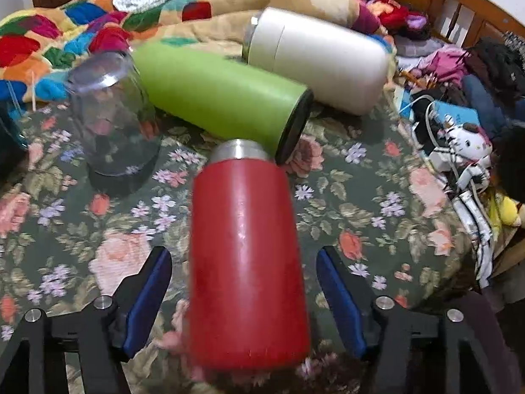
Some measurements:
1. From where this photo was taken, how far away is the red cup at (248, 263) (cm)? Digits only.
10.7
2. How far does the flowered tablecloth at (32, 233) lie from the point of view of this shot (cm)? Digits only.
16.2
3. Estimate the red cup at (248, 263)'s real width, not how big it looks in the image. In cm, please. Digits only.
5.3
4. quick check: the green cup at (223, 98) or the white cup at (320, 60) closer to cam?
green cup
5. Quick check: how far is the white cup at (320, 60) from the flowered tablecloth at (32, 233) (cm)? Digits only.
29.7
